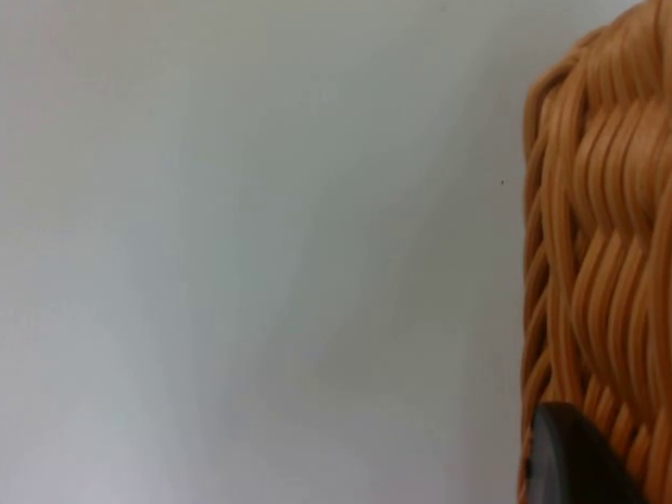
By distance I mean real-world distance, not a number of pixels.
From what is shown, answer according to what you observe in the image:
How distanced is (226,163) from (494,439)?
0.174 meters

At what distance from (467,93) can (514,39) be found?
0.035 m

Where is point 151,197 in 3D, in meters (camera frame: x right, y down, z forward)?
(-0.065, -0.019, 0.237)

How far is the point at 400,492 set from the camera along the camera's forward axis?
0.285 metres

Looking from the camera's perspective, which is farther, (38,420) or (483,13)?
(483,13)

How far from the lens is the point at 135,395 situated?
23.7 centimetres

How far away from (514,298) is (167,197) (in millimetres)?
162

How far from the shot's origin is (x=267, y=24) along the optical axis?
0.828 ft

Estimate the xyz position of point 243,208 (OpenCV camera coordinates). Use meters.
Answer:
(-0.035, -0.017, 0.251)

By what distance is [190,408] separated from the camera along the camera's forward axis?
0.246m

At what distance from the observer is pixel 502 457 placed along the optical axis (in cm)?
30.8

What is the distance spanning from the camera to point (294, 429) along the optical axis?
0.263 metres

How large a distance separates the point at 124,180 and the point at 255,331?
0.240 feet

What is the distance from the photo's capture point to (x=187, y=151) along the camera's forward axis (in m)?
0.242

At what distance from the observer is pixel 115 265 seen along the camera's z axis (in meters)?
0.233

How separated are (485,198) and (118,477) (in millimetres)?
187

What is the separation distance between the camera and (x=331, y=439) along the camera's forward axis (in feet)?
0.888

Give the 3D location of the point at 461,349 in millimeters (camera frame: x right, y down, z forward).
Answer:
(56, 43, 296)

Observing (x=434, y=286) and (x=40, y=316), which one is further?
(x=434, y=286)

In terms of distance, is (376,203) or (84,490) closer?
(84,490)

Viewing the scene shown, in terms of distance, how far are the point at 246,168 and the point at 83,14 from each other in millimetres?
74
